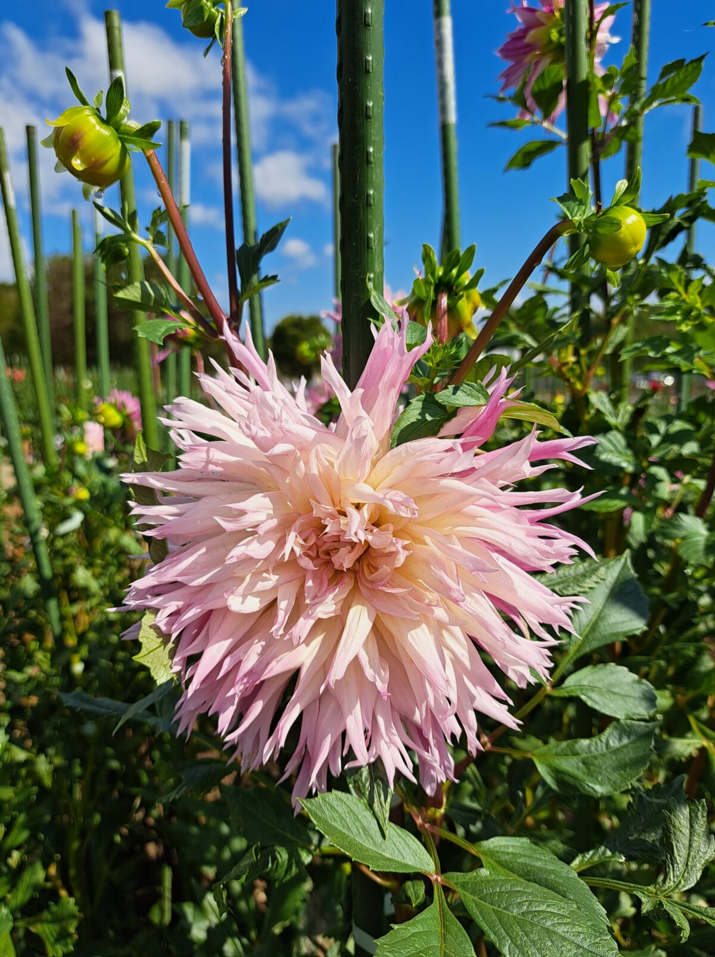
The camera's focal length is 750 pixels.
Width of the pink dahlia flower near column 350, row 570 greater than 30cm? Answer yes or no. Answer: No.
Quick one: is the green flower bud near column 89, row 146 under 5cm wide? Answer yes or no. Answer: Yes.
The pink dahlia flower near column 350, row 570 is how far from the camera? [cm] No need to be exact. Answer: 34cm.
